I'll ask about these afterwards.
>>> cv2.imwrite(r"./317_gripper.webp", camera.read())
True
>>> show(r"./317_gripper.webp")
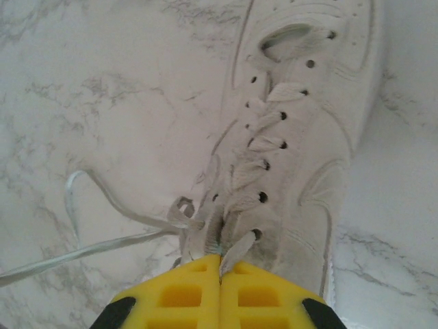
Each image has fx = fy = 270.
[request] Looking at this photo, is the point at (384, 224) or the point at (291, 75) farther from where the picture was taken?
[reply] the point at (384, 224)
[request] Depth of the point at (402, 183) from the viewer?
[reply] roughly 16.0 centimeters
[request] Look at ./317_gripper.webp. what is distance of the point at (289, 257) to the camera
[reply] roughly 10.2 centimeters
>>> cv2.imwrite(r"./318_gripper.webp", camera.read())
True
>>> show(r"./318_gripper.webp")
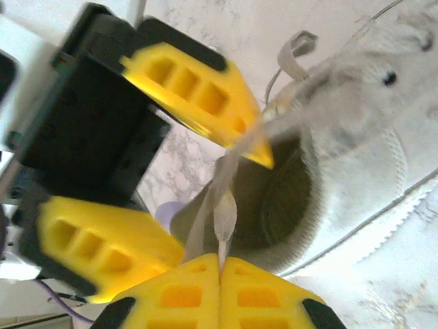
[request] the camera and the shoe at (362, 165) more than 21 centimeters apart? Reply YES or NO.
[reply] NO
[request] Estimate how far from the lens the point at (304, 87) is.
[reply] roughly 9.2 centimeters
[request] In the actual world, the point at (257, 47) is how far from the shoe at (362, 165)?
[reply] roughly 21.2 centimeters
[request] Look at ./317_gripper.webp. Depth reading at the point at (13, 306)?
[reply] roughly 41.5 centimeters
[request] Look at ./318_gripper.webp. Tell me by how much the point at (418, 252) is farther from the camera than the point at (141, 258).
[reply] roughly 5.0 centimeters
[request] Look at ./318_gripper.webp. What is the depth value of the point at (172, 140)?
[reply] roughly 39.4 centimeters
